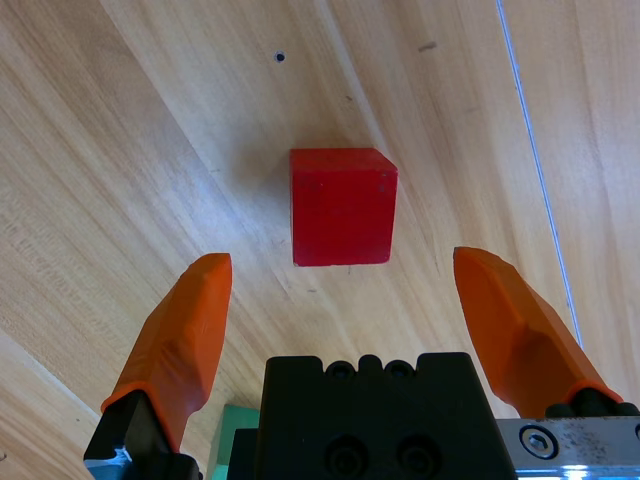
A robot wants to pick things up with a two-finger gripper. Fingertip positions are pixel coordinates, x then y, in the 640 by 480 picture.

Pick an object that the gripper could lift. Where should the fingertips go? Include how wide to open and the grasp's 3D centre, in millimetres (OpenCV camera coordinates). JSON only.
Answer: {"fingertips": [[265, 197], [399, 193]], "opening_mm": 62, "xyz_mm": [7, -22, 179]}

